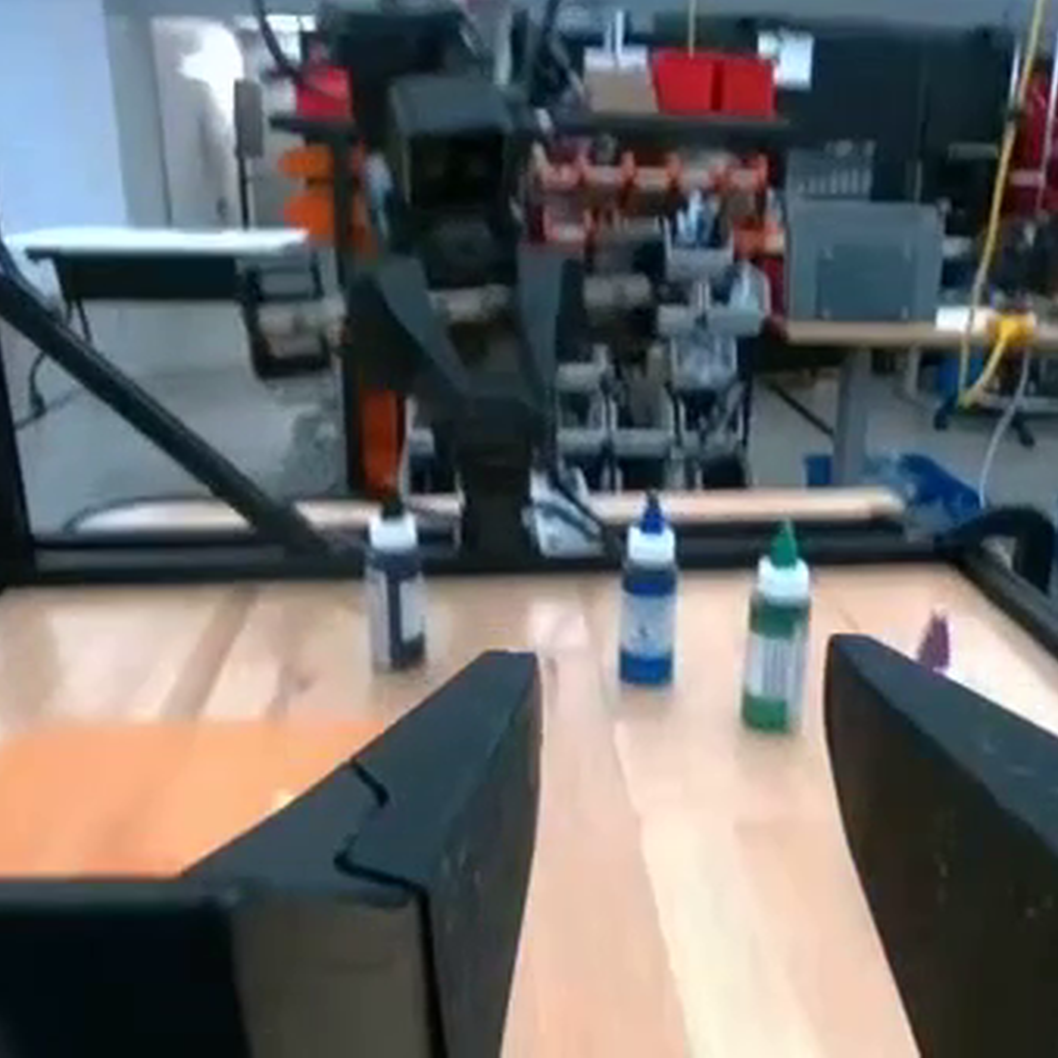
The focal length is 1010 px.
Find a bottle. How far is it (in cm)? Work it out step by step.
Pixel: (650, 594)
Edges: (645, 684), (653, 494)
Apparent span = √((653 − 645)² + (684 − 494)²) = 190 px
Actual span ≈ 11.5 cm
Depth = focal length × actual span / apparent span = 1010 × 11.5 / 190 = 61.1 cm
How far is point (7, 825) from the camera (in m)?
0.424
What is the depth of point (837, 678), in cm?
10.1
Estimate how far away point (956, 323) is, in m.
2.300
